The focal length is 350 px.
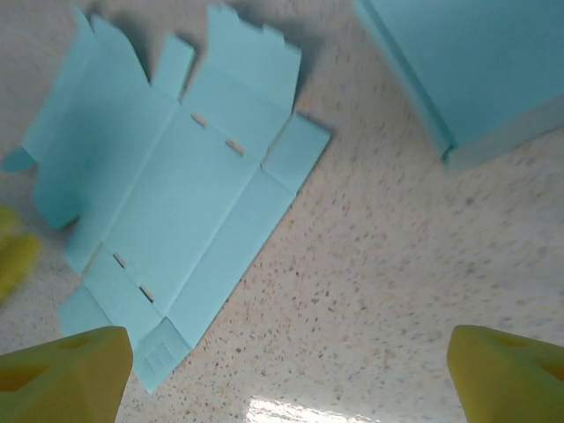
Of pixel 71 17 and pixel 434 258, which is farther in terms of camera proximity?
pixel 71 17

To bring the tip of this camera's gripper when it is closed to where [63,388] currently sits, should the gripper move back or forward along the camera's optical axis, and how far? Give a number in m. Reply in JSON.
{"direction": "back", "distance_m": 0.025}

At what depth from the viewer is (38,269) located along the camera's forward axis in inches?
14.34

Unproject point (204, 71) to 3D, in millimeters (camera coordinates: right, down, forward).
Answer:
(-65, -118, 283)

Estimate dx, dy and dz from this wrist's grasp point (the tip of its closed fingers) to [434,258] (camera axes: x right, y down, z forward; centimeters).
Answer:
(8.5, -1.0, 10.4)

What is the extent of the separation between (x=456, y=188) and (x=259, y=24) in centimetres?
18.8

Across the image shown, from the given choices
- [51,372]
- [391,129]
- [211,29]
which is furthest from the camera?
[211,29]

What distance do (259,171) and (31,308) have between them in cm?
30.6

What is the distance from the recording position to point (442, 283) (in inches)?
7.63

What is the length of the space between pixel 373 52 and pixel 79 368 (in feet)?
0.744

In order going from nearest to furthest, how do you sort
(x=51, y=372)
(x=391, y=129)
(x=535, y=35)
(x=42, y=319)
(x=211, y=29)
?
(x=51, y=372), (x=535, y=35), (x=391, y=129), (x=211, y=29), (x=42, y=319)

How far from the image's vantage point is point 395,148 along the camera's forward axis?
211 mm

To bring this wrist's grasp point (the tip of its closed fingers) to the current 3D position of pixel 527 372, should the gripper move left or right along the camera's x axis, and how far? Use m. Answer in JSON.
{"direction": "right", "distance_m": 0.045}

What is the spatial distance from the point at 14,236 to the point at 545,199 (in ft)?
1.157

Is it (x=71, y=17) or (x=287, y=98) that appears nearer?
(x=287, y=98)

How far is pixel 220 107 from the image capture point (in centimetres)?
27.3

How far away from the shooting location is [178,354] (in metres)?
0.269

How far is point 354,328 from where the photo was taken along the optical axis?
21.3 centimetres

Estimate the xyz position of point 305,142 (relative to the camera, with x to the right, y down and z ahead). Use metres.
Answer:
(0.015, -0.050, 0.238)

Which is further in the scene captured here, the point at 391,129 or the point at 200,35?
the point at 200,35

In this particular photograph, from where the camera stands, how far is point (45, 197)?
36.7 centimetres

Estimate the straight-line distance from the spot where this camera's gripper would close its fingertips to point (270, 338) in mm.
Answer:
154

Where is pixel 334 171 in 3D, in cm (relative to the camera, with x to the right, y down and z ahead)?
(3.4, -2.9, 22.7)

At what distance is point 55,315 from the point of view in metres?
0.345

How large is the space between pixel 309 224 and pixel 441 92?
11.1cm

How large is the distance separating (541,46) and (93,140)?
13.99 inches

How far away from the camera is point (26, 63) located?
1.332ft
